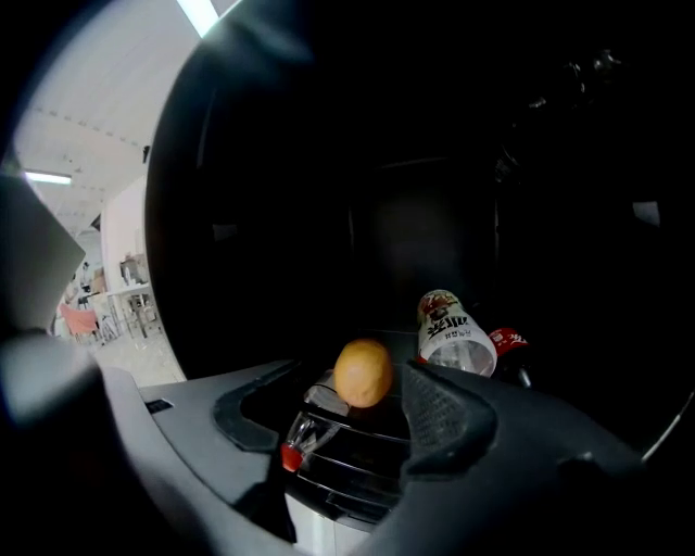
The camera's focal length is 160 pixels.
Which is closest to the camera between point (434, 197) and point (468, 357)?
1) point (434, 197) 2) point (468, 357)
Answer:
2) point (468, 357)
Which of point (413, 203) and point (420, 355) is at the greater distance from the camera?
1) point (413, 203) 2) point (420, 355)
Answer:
1) point (413, 203)
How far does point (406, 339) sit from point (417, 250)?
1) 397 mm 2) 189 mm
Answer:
2) 189 mm
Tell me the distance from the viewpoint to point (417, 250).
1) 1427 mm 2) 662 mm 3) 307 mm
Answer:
3) 307 mm
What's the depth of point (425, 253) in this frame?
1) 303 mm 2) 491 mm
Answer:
1) 303 mm
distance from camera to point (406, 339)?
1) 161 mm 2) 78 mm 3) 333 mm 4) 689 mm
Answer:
3) 333 mm
